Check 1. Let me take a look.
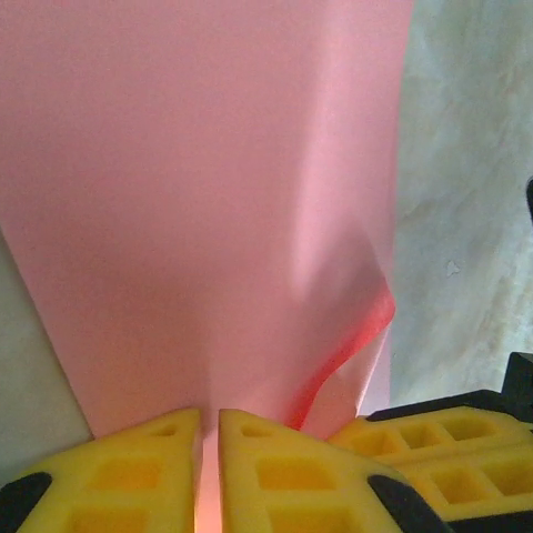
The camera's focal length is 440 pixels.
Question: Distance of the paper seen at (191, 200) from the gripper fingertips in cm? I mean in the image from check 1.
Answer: 5.0 centimetres

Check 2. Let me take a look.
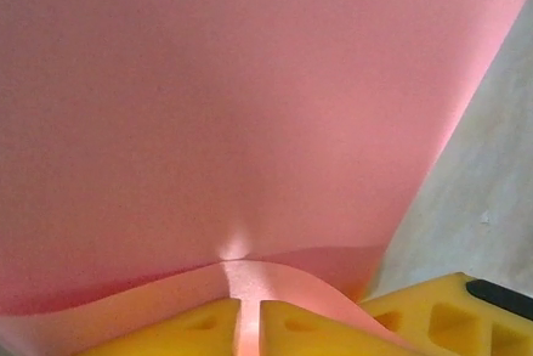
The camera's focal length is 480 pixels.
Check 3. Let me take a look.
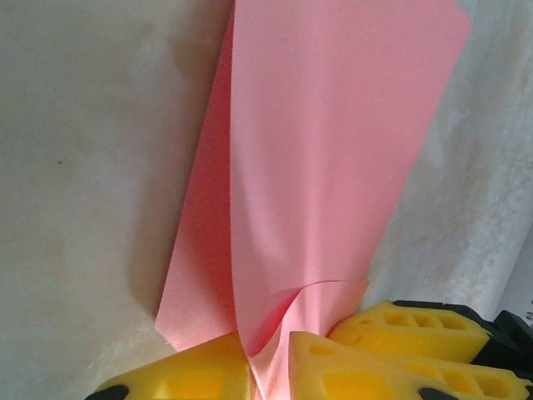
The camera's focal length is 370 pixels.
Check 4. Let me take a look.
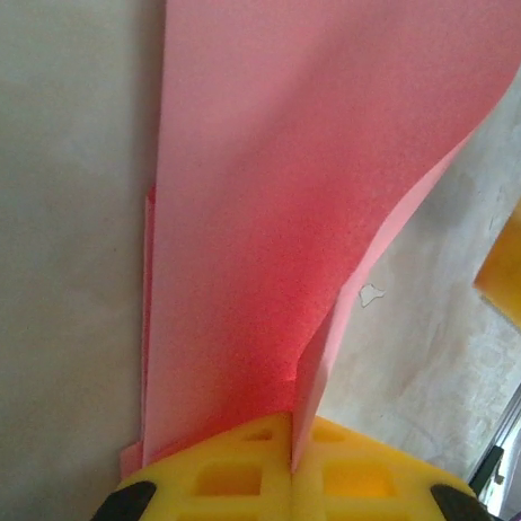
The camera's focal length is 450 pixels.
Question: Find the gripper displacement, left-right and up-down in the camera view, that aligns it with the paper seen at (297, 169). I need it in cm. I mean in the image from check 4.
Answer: 0.1 centimetres to the right, then 5.2 centimetres up

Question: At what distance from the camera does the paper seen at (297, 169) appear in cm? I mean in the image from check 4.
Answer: 8.9 centimetres

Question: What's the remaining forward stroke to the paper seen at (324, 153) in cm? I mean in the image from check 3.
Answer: 3.4 centimetres

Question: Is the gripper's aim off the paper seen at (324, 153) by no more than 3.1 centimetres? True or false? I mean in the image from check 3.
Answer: False

